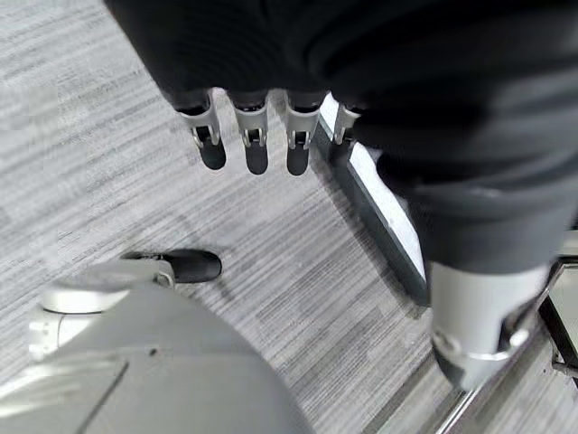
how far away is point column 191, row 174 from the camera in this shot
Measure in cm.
60.5
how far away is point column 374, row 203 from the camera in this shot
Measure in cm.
58.1
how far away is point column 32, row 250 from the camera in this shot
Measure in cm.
50.8
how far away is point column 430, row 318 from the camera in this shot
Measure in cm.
79.6
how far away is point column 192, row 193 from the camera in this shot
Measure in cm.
60.3
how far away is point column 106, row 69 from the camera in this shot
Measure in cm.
56.7
